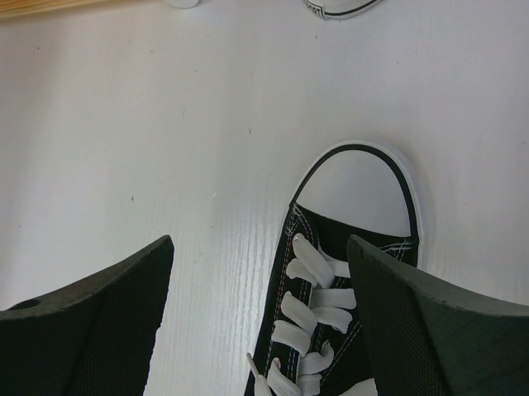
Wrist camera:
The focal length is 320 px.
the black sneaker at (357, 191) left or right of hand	right
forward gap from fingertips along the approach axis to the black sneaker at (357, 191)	4.1 cm
